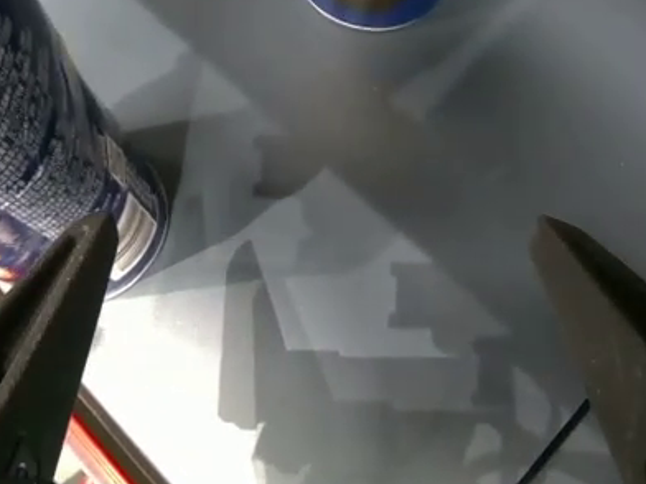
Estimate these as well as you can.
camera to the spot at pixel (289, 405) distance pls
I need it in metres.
0.197 metres
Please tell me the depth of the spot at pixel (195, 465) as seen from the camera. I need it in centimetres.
19.2 centimetres
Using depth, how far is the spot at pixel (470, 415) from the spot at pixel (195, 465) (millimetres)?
101 millimetres
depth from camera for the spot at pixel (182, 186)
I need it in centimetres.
22.0 centimetres
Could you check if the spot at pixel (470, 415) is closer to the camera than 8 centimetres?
no
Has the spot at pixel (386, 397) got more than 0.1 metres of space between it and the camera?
yes
